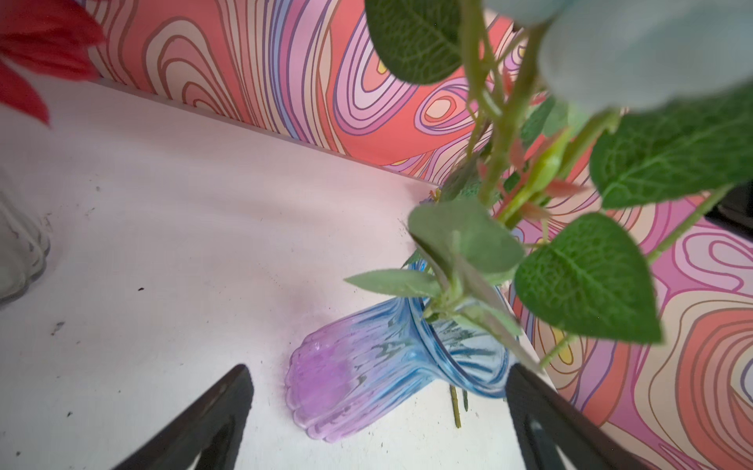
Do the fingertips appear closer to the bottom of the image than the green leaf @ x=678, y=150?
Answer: yes
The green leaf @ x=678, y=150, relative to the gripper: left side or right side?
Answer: right
